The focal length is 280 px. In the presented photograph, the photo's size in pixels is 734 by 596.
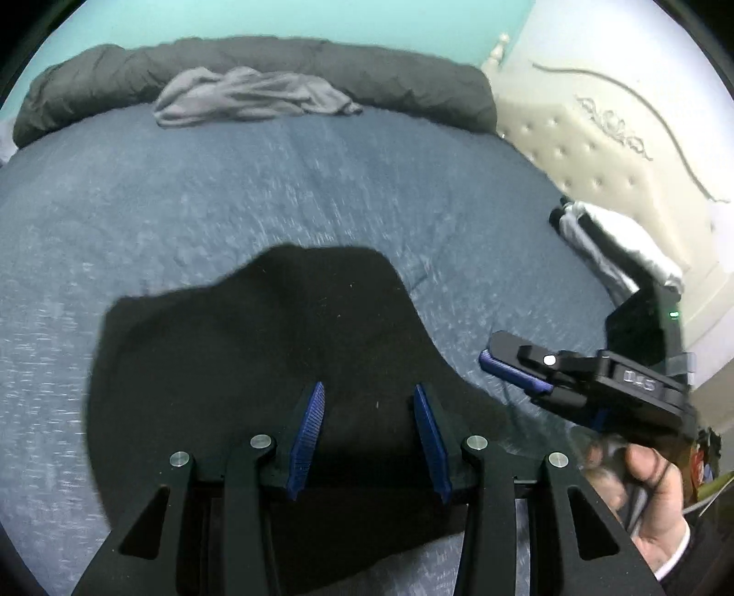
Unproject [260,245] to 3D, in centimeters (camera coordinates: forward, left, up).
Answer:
(27.2, 11.1, 6.9)

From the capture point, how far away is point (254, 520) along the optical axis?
0.046m

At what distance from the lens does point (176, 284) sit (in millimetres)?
214

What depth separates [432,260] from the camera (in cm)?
34.8

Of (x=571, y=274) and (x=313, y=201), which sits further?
(x=571, y=274)

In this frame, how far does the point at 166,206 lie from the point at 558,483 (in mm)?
402

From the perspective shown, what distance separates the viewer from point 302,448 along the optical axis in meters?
0.078

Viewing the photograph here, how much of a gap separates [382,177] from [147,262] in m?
0.384

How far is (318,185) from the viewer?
0.372 metres

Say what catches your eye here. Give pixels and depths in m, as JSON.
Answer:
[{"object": "rolled dark grey duvet", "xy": [390, 78], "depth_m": 0.701}, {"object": "blue-grey bedspread", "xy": [230, 197], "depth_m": 0.303}]

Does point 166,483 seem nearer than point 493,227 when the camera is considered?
Yes

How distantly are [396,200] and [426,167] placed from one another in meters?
0.216

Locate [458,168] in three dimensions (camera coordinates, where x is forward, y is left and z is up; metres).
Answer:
(0.614, -0.223, 0.357)

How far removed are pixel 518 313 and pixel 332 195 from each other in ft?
0.997

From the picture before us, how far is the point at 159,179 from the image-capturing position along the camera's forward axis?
28.7cm

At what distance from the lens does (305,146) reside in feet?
1.463

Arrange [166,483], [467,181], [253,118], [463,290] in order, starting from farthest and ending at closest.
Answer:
[467,181], [253,118], [463,290], [166,483]

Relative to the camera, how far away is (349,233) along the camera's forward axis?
329 millimetres
